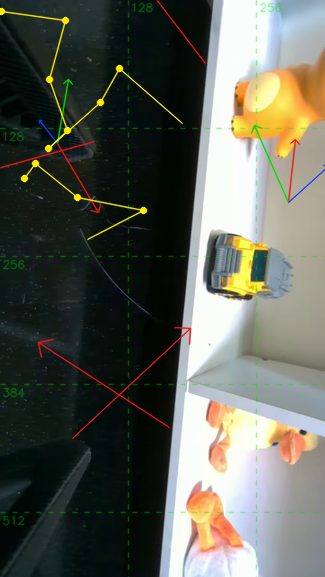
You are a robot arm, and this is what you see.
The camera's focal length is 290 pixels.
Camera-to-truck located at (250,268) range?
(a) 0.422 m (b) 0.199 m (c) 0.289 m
(c) 0.289 m
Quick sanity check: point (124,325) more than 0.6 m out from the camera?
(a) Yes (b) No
(b) No
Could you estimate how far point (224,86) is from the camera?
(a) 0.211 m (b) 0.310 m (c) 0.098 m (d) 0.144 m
(b) 0.310 m
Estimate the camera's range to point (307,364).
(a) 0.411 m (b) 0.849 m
(a) 0.411 m
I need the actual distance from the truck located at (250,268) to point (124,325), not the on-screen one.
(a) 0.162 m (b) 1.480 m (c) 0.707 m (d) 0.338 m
(a) 0.162 m
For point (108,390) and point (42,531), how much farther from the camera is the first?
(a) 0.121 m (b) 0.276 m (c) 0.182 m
(b) 0.276 m
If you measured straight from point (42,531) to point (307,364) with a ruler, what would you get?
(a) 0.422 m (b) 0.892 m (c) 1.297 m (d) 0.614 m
(a) 0.422 m
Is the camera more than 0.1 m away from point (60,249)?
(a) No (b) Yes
(b) Yes
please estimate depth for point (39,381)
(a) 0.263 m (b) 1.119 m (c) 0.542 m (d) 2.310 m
(a) 0.263 m
